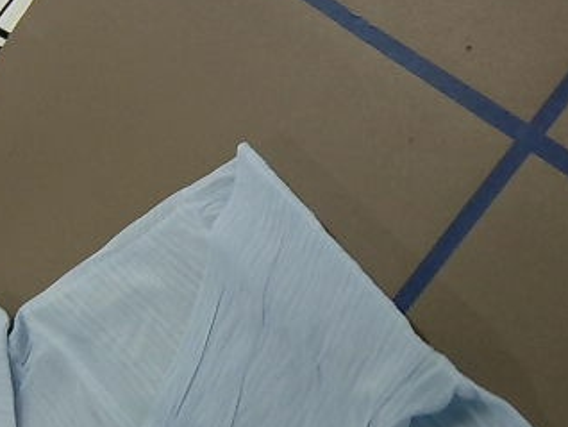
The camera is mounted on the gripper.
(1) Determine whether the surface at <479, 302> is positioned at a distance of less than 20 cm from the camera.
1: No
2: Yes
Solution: 1
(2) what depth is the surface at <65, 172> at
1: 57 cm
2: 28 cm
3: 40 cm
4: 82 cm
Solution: 1
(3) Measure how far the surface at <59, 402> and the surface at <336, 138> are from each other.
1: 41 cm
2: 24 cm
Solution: 2
